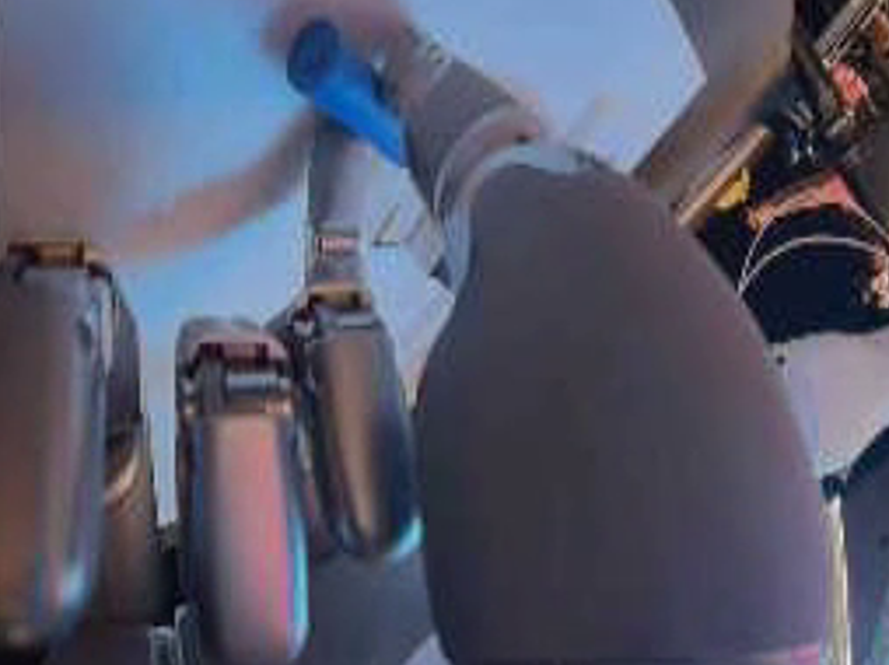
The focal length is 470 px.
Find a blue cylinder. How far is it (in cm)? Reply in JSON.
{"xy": [337, 78], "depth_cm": 10.2}
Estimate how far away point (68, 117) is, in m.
0.077
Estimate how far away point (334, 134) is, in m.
0.131
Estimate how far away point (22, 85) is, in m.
0.066
